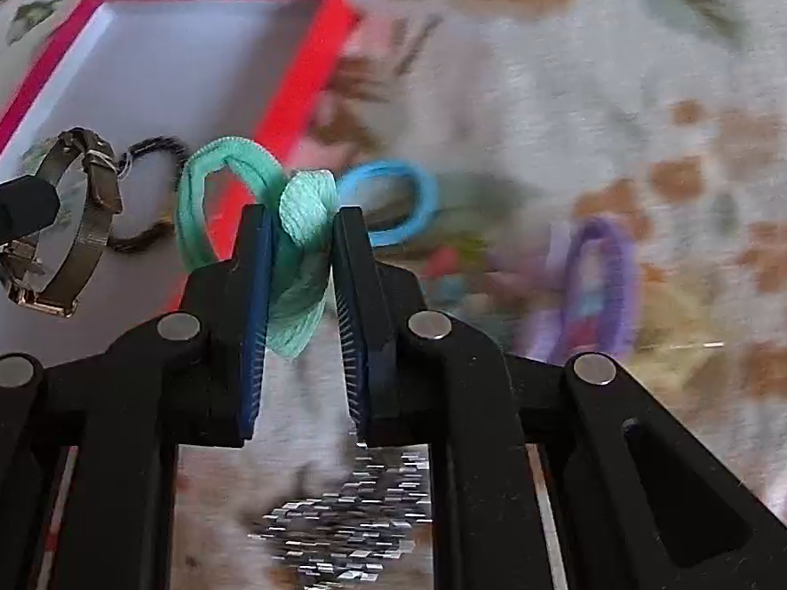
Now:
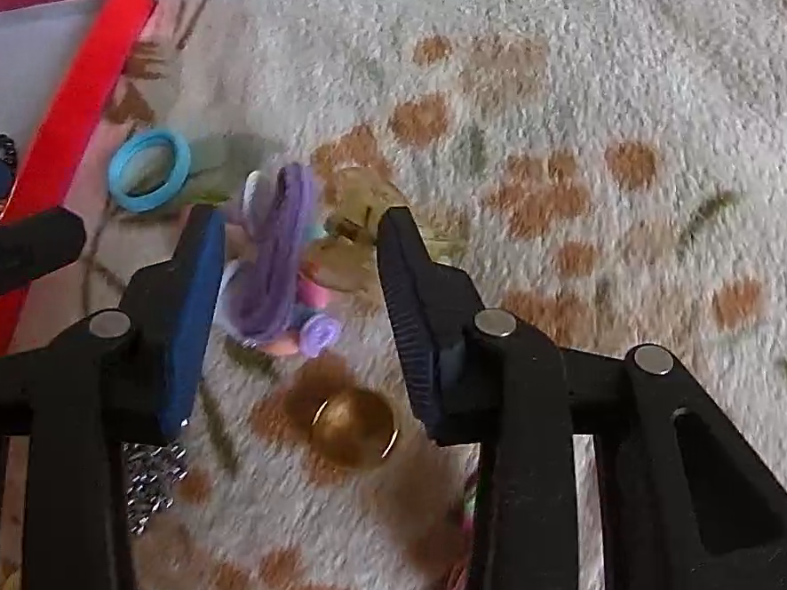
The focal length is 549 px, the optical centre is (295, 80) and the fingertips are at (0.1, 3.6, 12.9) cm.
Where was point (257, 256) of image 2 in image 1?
[561, 306]
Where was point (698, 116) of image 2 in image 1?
out of view
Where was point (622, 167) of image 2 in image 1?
out of view
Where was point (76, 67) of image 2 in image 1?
[286, 77]
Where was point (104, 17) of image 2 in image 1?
[317, 26]
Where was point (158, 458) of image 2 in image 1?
[396, 500]
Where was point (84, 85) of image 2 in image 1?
[293, 98]
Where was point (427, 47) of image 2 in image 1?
[684, 109]
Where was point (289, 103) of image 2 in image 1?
[546, 148]
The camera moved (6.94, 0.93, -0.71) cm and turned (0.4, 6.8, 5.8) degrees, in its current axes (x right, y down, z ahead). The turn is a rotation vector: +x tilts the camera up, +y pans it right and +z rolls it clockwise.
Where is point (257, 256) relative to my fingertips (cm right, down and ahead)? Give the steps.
Same point in image 1: (561, 306)
Lens distortion: too large to triangulate
Depth ≈ 13.2 cm
Right of the camera ≈ -0.9 cm
Down from the camera ≈ 4.4 cm
From the fingertips = (right, down, depth) - fingertips = (-0.9, 4.4, 13.2) - (0.1, 3.6, 12.9) = (-1.0, 0.8, 0.3) cm
Between the fingers? yes
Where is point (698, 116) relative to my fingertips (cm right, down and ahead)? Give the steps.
Same point in image 1: out of view, so can't triangulate
Depth ≈ 11.5 cm
Right of the camera ≈ 10.6 cm
Down from the camera ≈ 1.0 cm
From the fingertips = (right, down, depth) - fingertips = (10.6, 1.0, 11.5) - (0.1, 3.6, 12.9) = (10.5, -2.6, -1.4) cm
Between the fingers? no
